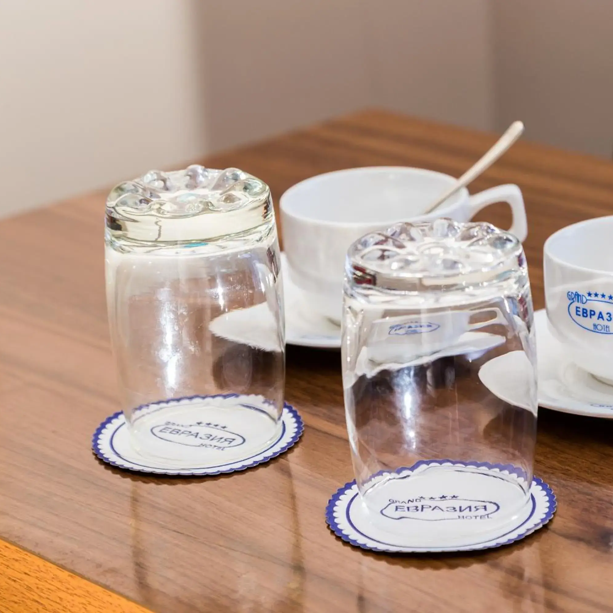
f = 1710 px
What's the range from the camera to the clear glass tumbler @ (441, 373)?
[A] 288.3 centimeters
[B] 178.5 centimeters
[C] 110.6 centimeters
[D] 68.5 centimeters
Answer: D
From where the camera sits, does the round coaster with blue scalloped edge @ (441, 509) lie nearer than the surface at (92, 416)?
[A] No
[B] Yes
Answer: B
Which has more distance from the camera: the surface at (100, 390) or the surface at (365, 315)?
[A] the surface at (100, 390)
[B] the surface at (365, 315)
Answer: A
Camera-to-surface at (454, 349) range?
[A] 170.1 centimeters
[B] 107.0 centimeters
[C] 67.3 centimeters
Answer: C
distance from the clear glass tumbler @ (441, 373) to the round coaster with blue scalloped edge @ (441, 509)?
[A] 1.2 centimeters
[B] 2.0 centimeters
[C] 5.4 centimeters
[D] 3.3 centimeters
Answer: C
